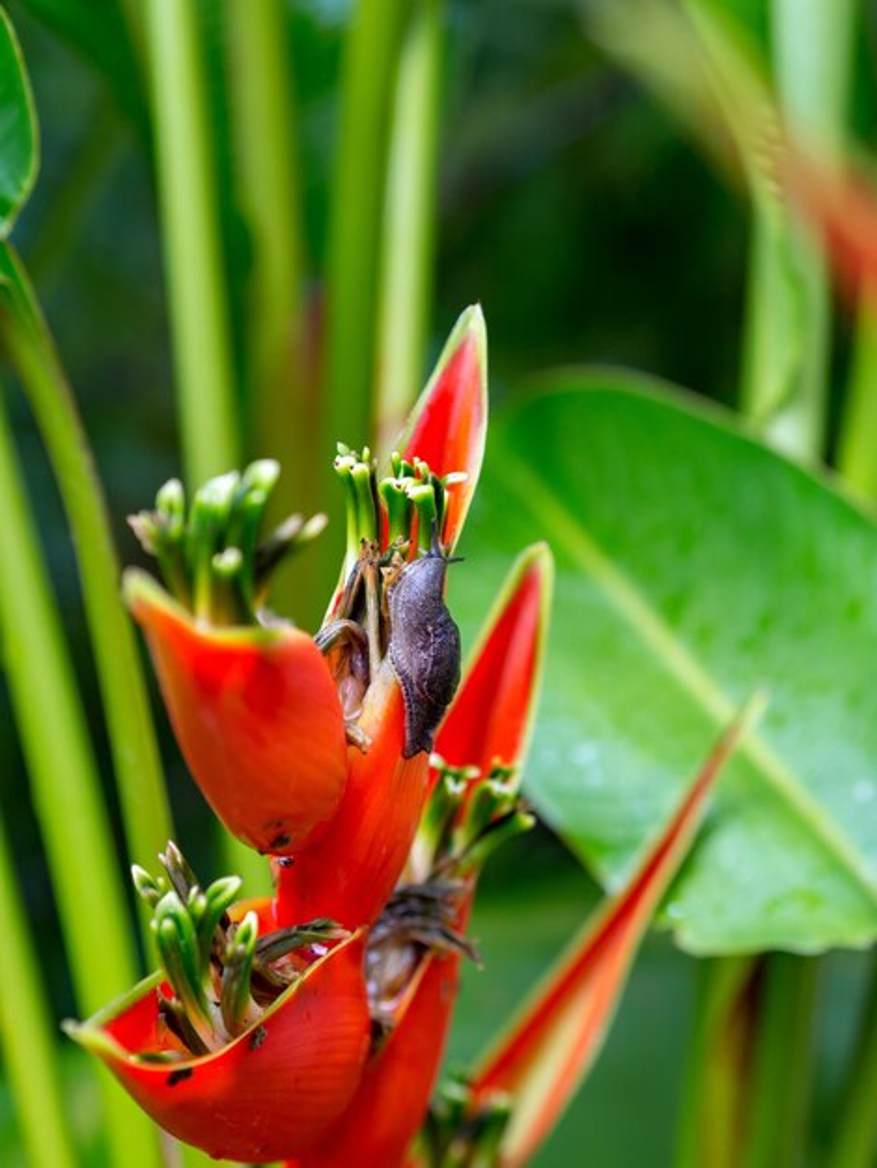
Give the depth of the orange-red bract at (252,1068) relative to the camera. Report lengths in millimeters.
~418 millimeters
